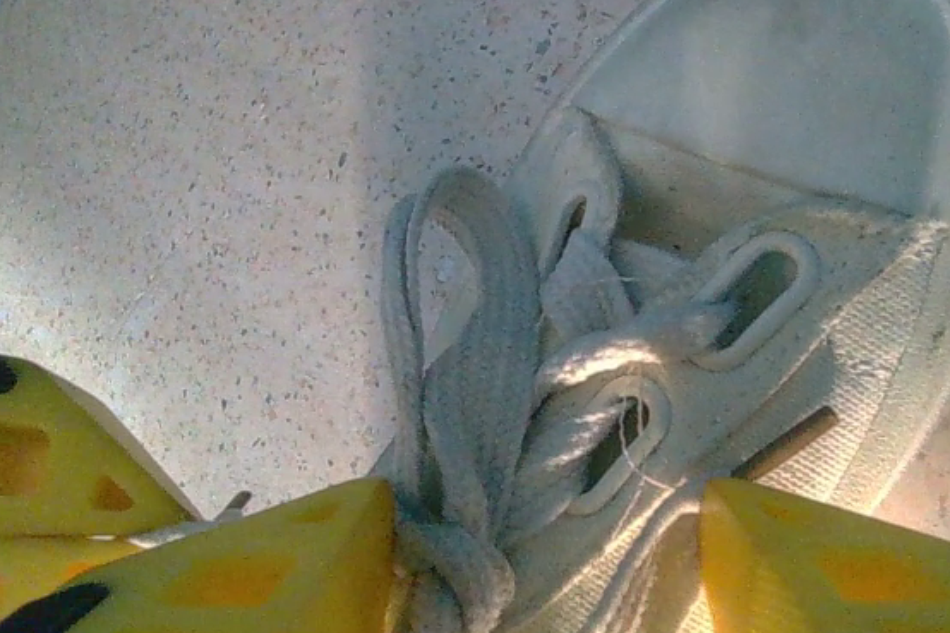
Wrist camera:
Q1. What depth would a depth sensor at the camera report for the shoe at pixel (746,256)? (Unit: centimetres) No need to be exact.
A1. 10

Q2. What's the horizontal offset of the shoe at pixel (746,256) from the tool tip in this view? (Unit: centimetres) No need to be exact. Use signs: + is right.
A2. 3

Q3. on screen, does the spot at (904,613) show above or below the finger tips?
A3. below

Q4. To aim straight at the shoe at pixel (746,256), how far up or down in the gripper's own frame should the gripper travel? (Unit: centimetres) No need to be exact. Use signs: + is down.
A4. -3

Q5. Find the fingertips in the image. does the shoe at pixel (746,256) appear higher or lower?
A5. higher

